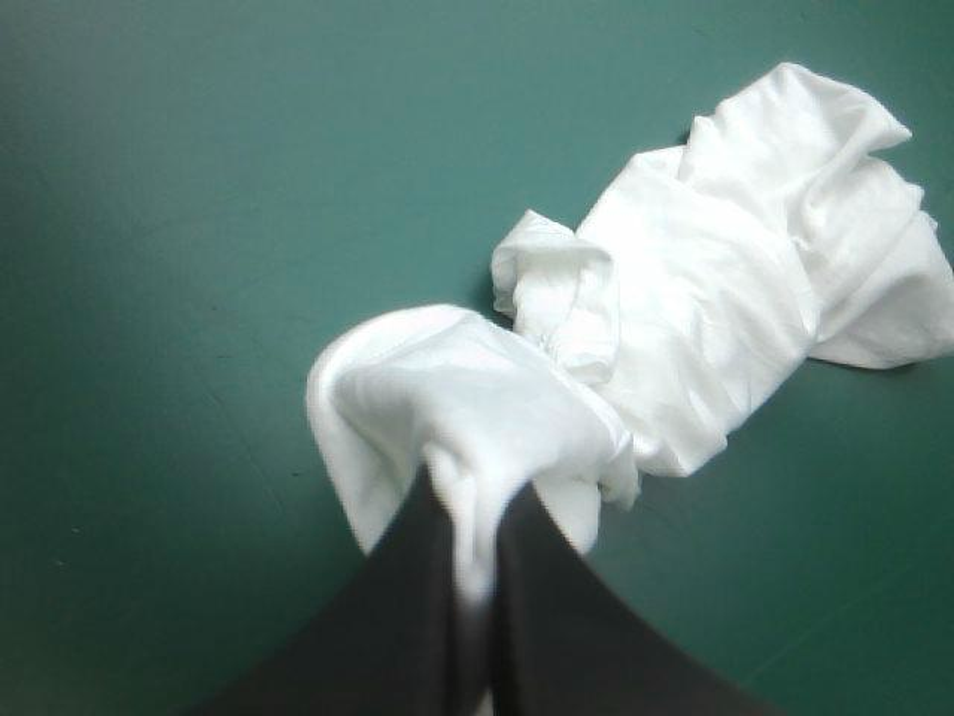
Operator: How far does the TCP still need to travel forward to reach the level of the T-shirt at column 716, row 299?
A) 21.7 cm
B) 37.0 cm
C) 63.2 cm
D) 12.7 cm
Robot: A) 21.7 cm
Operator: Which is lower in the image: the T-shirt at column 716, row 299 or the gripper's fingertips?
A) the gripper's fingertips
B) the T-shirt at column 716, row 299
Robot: A) the gripper's fingertips
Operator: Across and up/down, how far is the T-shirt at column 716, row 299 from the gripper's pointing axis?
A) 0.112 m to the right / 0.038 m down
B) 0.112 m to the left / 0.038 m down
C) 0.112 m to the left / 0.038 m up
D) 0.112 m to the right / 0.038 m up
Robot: A) 0.112 m to the right / 0.038 m down
